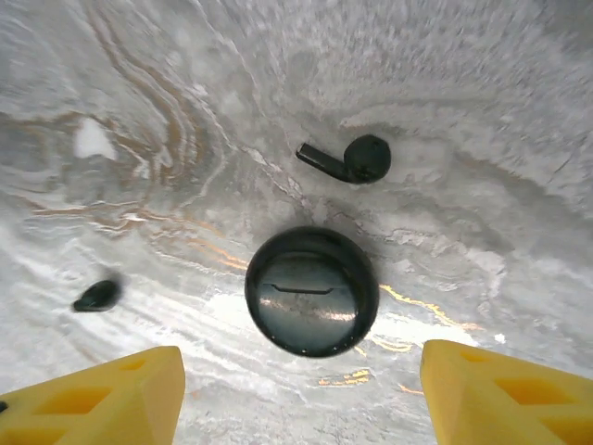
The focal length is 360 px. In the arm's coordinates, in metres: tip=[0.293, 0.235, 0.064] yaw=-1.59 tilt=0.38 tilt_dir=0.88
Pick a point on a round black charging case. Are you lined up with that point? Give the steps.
Round black charging case: pixel (313, 289)
Where the gripper would land: (328, 307)
Error right in the image ≈ -0.005 m
Error up in the image ≈ 0.007 m
Image right, in the arm's axes = (cos(yaw), sin(yaw)) = (cos(-1.59), sin(-1.59)) = (-0.019, -1.000)
Image up, in the arm's axes = (-sin(yaw), cos(yaw)) = (1.000, -0.019)
Move = error right × image right + error up × image up = -0.005 × (-0.019, -1.000) + 0.007 × (1.000, -0.019) = (0.007, 0.005) m
New position = tip + move = (0.293, 0.235) + (0.007, 0.005) = (0.300, 0.240) m
Distance to move = √(0.007² + 0.005²) = 0.009 m
Lined up (within 0.02 m)? 0.009 < 0.02, so yes
